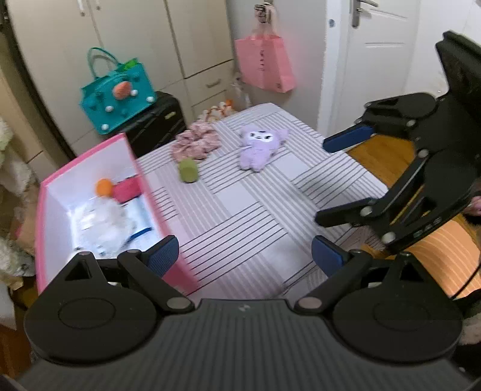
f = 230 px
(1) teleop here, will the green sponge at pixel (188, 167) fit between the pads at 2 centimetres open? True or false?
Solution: false
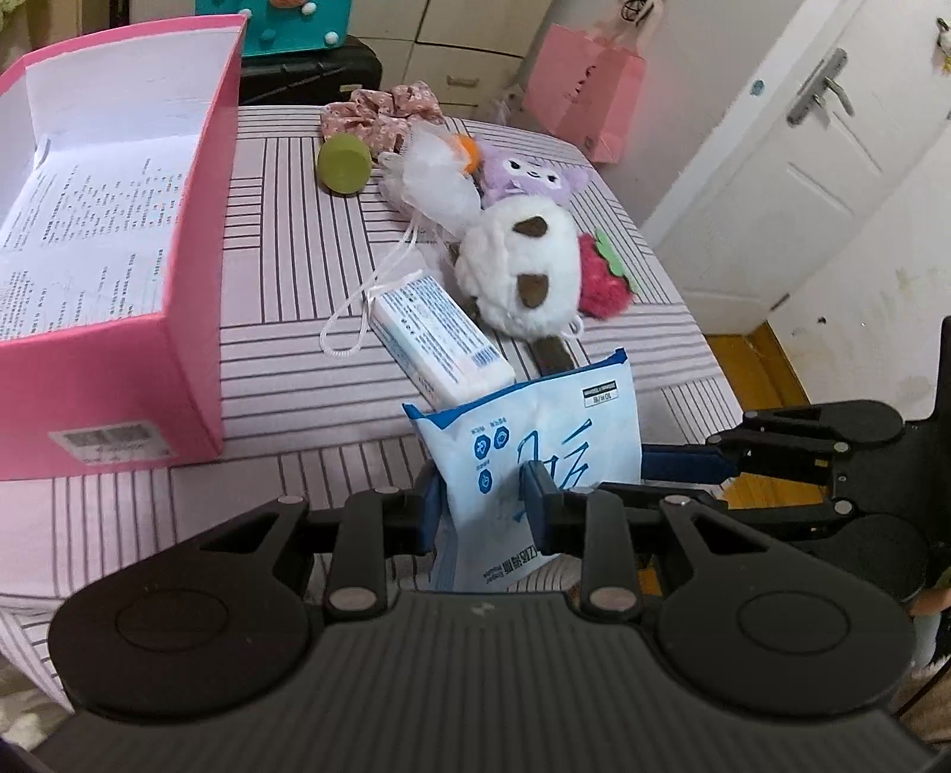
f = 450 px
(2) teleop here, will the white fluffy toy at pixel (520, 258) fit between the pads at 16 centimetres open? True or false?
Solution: true
